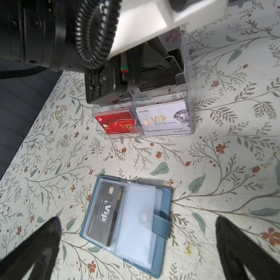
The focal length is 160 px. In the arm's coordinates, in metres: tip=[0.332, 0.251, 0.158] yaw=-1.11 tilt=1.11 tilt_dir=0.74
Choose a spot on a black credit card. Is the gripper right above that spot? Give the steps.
Black credit card: at (105, 213)
Going straight down, the gripper lands at: (191, 235)
Gap right in the picture ~ -0.135 m
Gap up in the picture ~ 0.034 m
Picture right, in the arm's axes = (cos(yaw), sin(yaw)) = (cos(-1.11), sin(-1.11)) = (0.445, -0.896)
Picture up, in the arm's axes = (-sin(yaw), cos(yaw)) = (0.896, 0.445)
Move = gap right * picture right + gap up * picture up = -0.135 * (0.445, -0.896) + 0.034 * (0.896, 0.445) = (-0.030, 0.136) m
Goal = tip + move = (0.332, 0.251) + (-0.030, 0.136) = (0.302, 0.387) m
Distance to move = sqrt((-0.030)**2 + 0.136**2) = 0.139 m
Lined up (within 0.02 m)? 0.139 >= 0.02, so no
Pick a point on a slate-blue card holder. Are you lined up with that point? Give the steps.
Slate-blue card holder: at (162, 213)
Going straight down, the gripper lands at: (191, 235)
Gap right in the picture ~ -0.035 m
Gap up in the picture ~ 0.026 m
Picture right, in the arm's axes = (cos(yaw), sin(yaw)) = (cos(-1.11), sin(-1.11)) = (0.445, -0.896)
Picture up, in the arm's axes = (-sin(yaw), cos(yaw)) = (0.896, 0.445)
Move = gap right * picture right + gap up * picture up = -0.035 * (0.445, -0.896) + 0.026 * (0.896, 0.445) = (0.008, 0.043) m
Goal = tip + move = (0.332, 0.251) + (0.008, 0.043) = (0.340, 0.294) m
Distance to move = sqrt(0.008**2 + 0.043**2) = 0.044 m
Lined up (within 0.02 m)? 0.044 >= 0.02, so no
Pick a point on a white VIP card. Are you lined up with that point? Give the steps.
White VIP card: at (163, 115)
Going straight down, the gripper lands at: (191, 235)
Gap right in the picture ~ -0.008 m
Gap up in the picture ~ 0.159 m
Picture right, in the arm's axes = (cos(yaw), sin(yaw)) = (cos(-1.11), sin(-1.11)) = (0.445, -0.896)
Picture up, in the arm's axes = (-sin(yaw), cos(yaw)) = (0.896, 0.445)
Move = gap right * picture right + gap up * picture up = -0.008 * (0.445, -0.896) + 0.159 * (0.896, 0.445) = (0.139, 0.078) m
Goal = tip + move = (0.332, 0.251) + (0.139, 0.078) = (0.471, 0.329) m
Distance to move = sqrt(0.139**2 + 0.078**2) = 0.159 m
Lined up (within 0.02 m)? 0.159 >= 0.02, so no
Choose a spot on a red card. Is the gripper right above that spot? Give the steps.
Red card: at (117, 121)
Going straight down, the gripper lands at: (191, 235)
Gap right in the picture ~ -0.099 m
Gap up in the picture ~ 0.181 m
Picture right, in the arm's axes = (cos(yaw), sin(yaw)) = (cos(-1.11), sin(-1.11)) = (0.445, -0.896)
Picture up, in the arm's axes = (-sin(yaw), cos(yaw)) = (0.896, 0.445)
Move = gap right * picture right + gap up * picture up = -0.099 * (0.445, -0.896) + 0.181 * (0.896, 0.445) = (0.118, 0.169) m
Goal = tip + move = (0.332, 0.251) + (0.118, 0.169) = (0.450, 0.420) m
Distance to move = sqrt(0.118**2 + 0.169**2) = 0.206 m
Lined up (within 0.02 m)? 0.206 >= 0.02, so no
